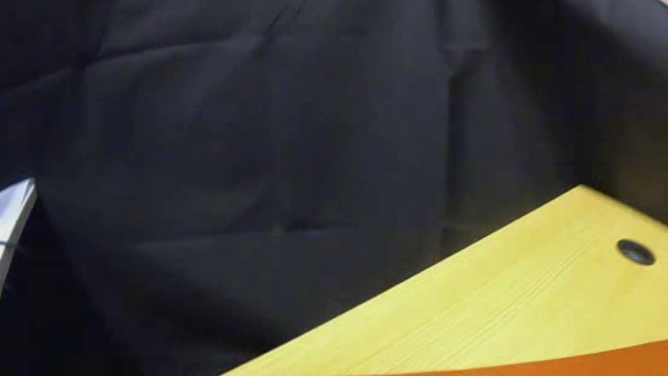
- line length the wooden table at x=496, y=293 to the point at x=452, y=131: 32.4 centimetres
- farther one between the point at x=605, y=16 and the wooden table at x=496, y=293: The point at x=605, y=16
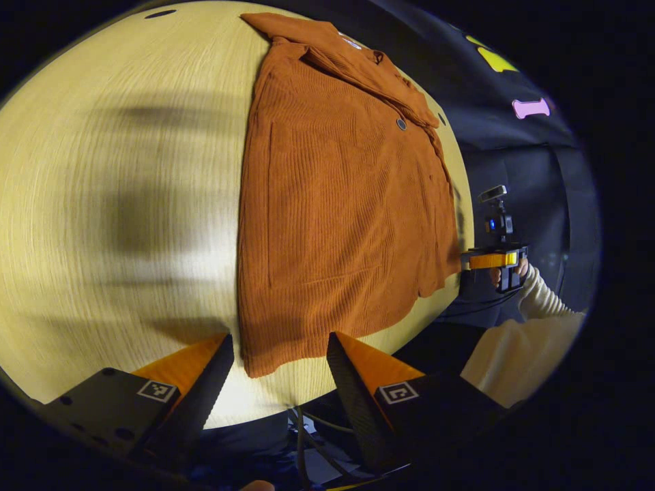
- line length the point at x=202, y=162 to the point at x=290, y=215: 6.9 centimetres
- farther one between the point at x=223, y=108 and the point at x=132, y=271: The point at x=223, y=108
